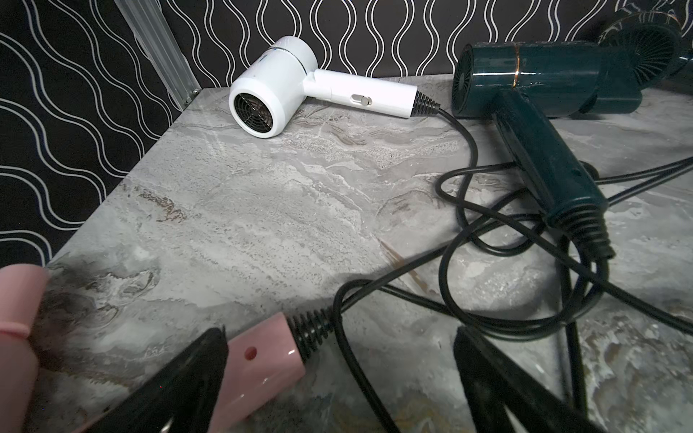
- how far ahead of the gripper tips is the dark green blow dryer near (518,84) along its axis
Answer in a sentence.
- For the fingertips to be even with the dark green blow dryer near (518,84), the arm must advance 185 millimeters.
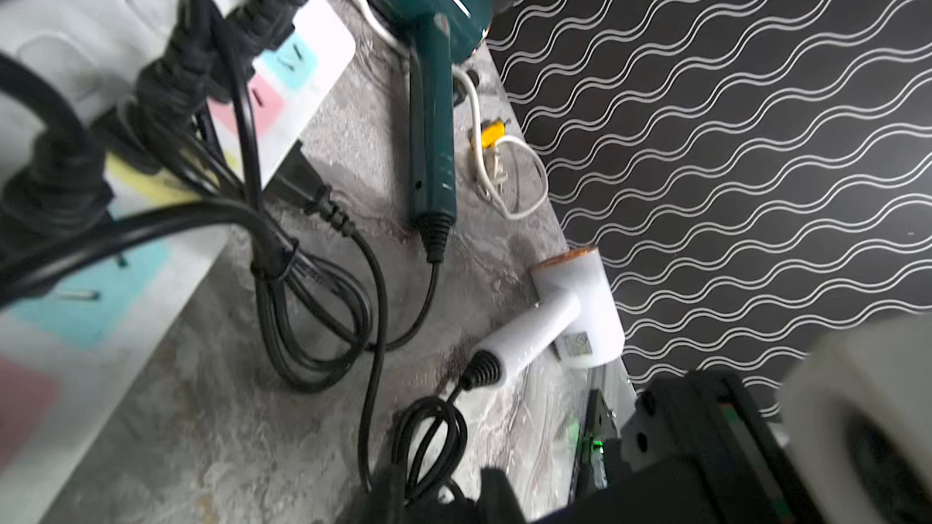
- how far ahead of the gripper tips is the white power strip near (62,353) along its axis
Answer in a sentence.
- For the fingertips to be even with the white power strip near (62,353), the arm must advance 12 millimeters.
